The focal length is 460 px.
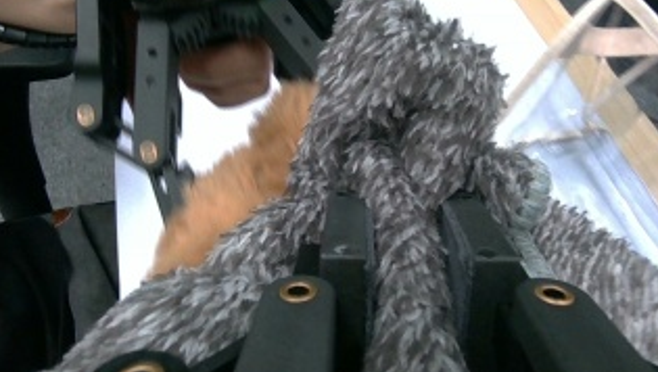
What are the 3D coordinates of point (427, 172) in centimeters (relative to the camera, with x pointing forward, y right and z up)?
(9.2, 2.0, 0.3)

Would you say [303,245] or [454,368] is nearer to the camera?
[454,368]

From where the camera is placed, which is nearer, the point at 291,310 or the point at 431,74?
the point at 291,310

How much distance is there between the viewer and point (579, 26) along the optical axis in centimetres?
30.8

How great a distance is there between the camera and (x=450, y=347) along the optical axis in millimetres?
73

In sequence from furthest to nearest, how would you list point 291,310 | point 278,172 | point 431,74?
point 278,172 → point 431,74 → point 291,310

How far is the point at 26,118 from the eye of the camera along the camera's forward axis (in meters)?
0.515

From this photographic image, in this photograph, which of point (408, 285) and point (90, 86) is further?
point (90, 86)

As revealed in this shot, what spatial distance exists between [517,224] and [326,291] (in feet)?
0.158

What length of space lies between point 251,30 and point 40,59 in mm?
360

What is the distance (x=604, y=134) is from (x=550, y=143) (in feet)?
0.227

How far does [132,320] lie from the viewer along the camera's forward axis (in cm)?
7.7

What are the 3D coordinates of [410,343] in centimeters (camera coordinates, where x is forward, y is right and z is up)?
(7.2, 1.3, -2.5)

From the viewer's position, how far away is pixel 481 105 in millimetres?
92

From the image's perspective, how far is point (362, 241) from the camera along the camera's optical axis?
0.077 m

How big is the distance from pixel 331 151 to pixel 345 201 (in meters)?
0.011

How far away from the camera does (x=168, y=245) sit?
0.134 meters

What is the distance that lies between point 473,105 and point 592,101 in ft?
1.657

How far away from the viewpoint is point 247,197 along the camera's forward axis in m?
0.138

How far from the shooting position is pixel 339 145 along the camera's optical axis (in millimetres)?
94

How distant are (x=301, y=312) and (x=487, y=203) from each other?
1.95 inches

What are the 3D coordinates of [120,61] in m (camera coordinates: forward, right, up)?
(0.159, -0.071, 0.043)

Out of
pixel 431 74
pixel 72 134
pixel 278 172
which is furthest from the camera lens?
pixel 72 134
